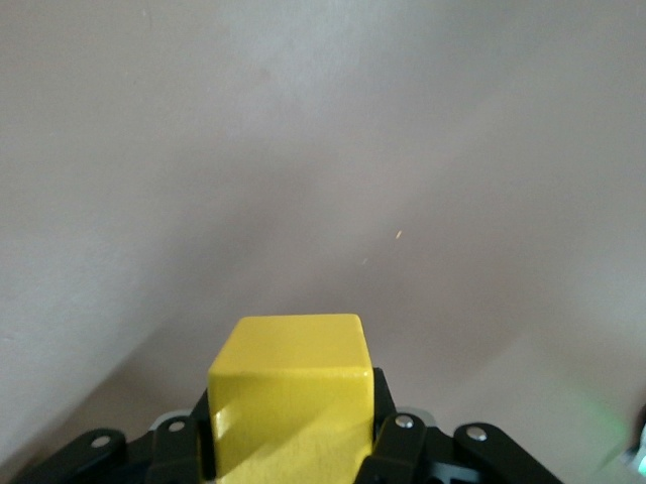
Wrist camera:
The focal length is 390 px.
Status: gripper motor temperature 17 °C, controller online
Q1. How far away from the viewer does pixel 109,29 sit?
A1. 31.2 cm

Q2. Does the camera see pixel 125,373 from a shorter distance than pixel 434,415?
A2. Yes

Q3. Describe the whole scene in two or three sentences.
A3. A yellow block sits between the black fingers of a gripper at the bottom of the view. Behind it is a mostly bare, pale grey surface with soft shadows and a couple of tiny specks. At the lower right edge, part of a dark object with a bright teal patch is visible, with a faint green glow nearby.

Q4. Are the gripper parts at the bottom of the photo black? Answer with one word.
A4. Yes

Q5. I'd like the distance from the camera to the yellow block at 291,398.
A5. 11.4 cm

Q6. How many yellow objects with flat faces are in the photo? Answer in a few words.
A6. Just one

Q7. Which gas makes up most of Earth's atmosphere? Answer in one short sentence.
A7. Nitrogen makes up most of Earth's atmosphere.

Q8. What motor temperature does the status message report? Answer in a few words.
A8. 17 °C

